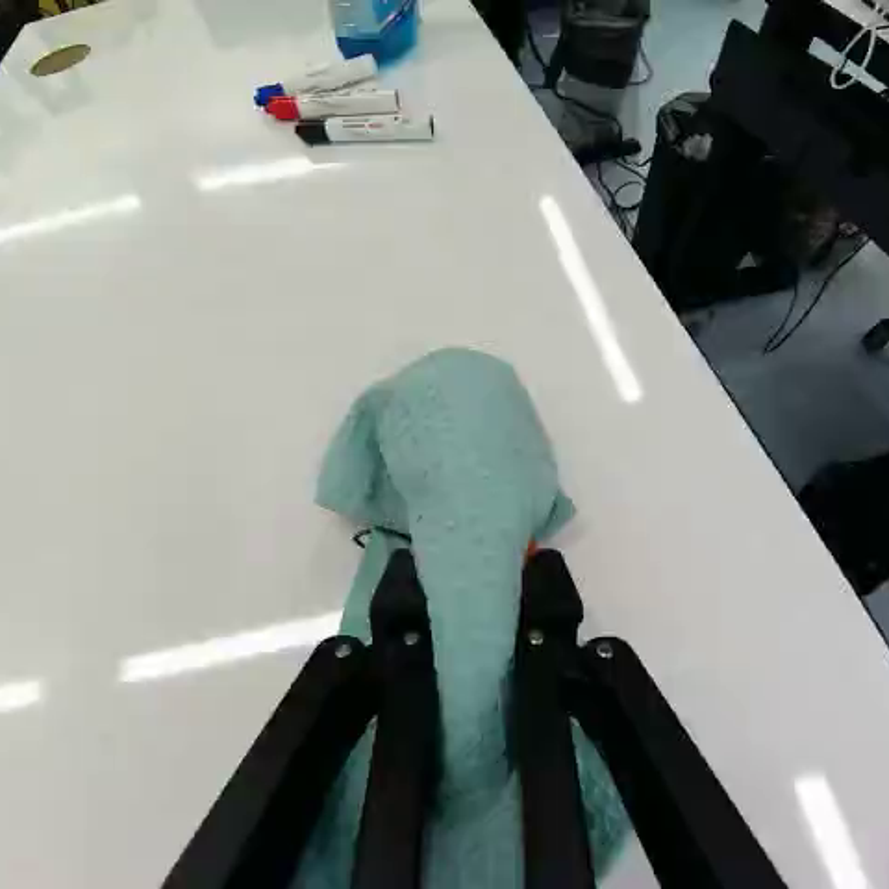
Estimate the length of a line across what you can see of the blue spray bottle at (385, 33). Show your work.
Actual size ≈ 8.3 cm
Edges: (334, 33), (415, 33)
Size in pixels = 415 - 334 = 81 px
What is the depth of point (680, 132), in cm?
102.8
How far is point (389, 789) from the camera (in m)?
0.091
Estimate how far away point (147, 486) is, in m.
0.235
